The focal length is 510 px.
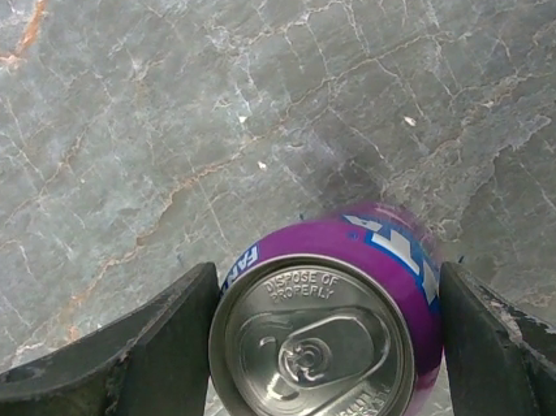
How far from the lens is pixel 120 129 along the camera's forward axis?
0.266 m

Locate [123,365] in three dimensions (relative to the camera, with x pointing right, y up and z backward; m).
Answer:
(-0.025, -0.025, -0.084)

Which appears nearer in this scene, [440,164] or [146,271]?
[440,164]

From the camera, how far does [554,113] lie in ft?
0.679

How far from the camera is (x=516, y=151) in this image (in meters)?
0.213

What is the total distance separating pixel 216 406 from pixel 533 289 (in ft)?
0.538

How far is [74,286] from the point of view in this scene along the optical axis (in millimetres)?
279

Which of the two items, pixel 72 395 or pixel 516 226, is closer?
pixel 72 395

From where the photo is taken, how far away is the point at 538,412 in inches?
2.80

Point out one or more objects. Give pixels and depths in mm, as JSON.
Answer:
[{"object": "grey marbled table", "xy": [173, 66], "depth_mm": 255}]

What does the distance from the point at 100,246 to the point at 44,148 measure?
5.9cm

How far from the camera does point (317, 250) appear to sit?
127mm

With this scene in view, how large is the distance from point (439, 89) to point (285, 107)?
2.80 inches

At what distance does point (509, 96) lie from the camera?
0.212 m

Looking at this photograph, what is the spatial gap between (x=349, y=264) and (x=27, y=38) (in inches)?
9.26

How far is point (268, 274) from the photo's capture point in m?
0.130

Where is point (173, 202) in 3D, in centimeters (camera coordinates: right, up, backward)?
(-5.1, 0.3, -26.0)
